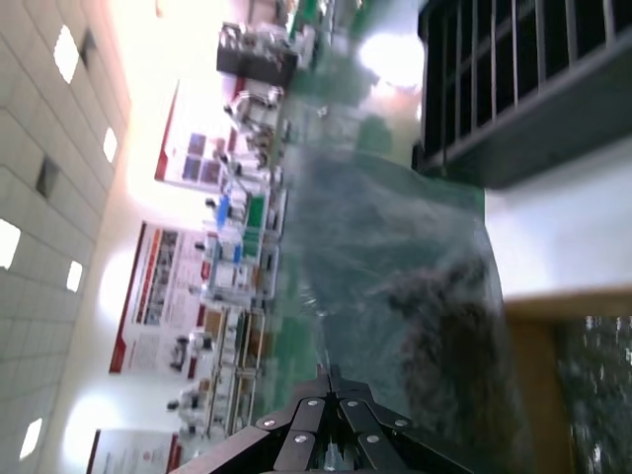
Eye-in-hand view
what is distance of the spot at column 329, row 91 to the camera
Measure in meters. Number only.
5.166
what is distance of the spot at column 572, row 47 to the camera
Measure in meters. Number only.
0.408
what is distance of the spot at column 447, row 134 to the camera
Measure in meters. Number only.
0.618
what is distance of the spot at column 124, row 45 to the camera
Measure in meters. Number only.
7.059
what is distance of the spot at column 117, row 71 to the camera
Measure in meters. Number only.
6.895
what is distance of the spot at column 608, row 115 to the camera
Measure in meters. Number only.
0.418
